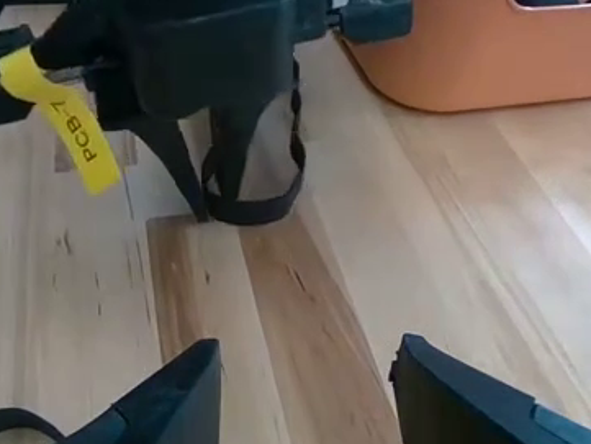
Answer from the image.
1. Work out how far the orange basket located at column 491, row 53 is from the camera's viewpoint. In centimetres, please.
29.3cm
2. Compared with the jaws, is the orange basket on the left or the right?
right
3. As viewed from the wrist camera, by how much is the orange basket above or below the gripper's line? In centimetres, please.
up by 6.4cm
